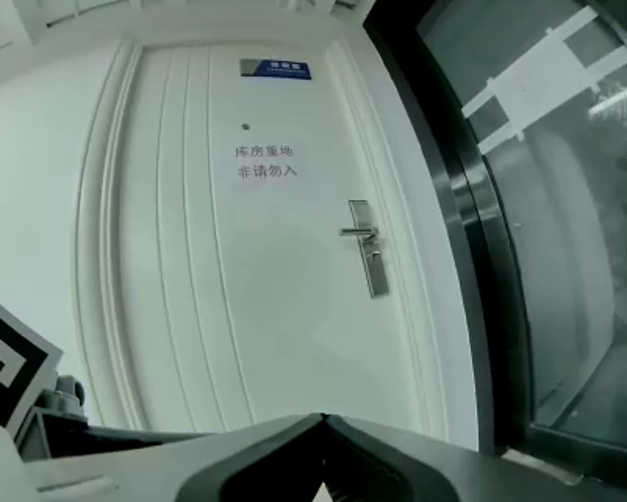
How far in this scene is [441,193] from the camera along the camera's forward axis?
2.938 feet

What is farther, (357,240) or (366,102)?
(366,102)

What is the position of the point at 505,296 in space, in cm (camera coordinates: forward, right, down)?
(71.2, 72.1, 14.2)

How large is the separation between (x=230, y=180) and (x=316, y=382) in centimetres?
65.8

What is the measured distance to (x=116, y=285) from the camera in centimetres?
54.3

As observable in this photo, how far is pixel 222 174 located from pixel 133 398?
0.679 metres

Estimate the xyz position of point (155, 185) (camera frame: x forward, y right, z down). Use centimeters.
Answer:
(65.8, -47.1, -21.1)

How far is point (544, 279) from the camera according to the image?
586 millimetres

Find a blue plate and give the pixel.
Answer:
(275, 66)

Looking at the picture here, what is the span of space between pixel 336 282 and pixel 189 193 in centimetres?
51.8

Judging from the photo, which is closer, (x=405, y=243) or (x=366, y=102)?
(x=405, y=243)

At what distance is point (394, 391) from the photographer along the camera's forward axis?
0.652 metres

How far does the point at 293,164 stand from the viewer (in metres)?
0.800

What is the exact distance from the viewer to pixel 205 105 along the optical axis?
78.2cm

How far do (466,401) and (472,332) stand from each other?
10.80 inches

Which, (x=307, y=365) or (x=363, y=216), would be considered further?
(x=363, y=216)

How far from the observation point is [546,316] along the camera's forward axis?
1.868ft

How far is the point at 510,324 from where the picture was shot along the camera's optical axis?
2.247 ft
